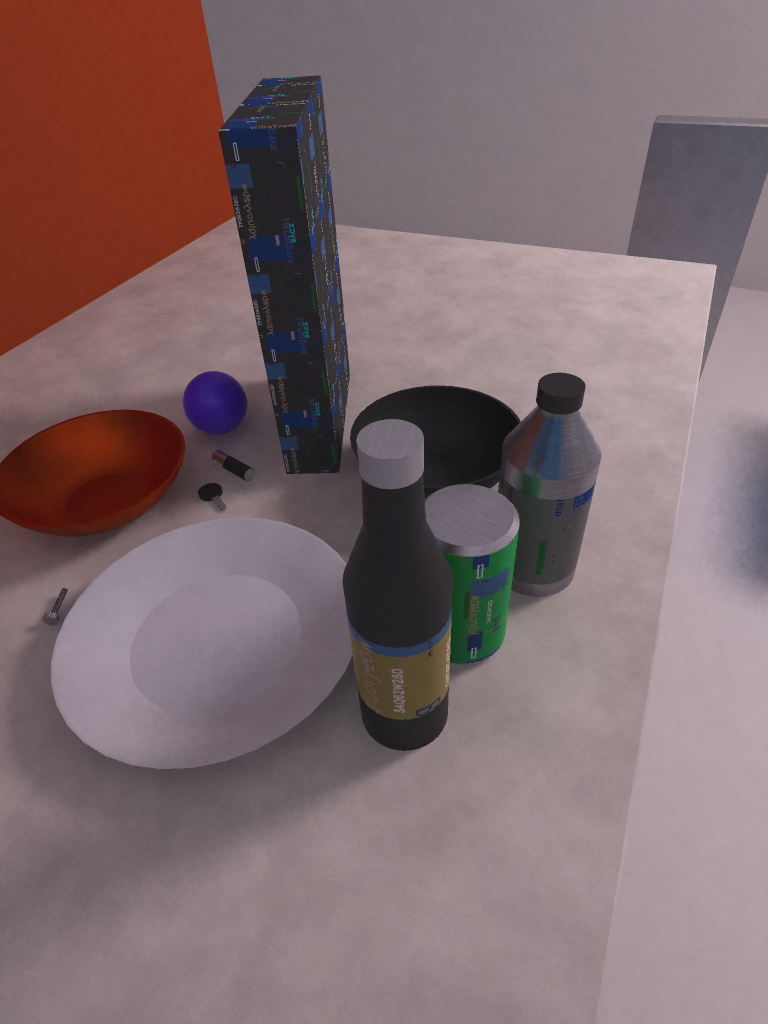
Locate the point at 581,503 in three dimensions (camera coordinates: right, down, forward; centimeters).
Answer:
(13.9, -0.6, 44.8)

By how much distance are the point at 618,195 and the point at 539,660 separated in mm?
2898

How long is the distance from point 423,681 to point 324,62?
3.555 meters

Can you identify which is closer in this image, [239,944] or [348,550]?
[239,944]

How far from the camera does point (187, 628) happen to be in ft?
1.631

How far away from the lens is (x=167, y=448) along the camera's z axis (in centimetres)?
63.5

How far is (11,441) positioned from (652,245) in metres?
1.525

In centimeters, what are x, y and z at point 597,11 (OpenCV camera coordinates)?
(81.4, -190.8, 243.3)

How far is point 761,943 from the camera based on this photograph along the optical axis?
1.028 meters

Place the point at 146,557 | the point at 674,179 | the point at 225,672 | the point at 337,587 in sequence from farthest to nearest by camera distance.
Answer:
the point at 674,179 > the point at 146,557 > the point at 337,587 > the point at 225,672

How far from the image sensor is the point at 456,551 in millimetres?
385

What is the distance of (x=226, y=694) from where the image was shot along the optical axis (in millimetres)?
452

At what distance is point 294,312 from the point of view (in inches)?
20.48

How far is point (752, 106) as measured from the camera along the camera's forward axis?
237.0 centimetres

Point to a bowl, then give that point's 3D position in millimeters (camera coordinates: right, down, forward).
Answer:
(91, 472), at (-296, -40, 647)

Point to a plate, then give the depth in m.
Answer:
(203,643), 0.486 m

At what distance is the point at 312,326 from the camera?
0.528m

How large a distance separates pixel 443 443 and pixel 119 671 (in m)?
0.364

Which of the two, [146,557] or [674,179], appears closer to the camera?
[146,557]
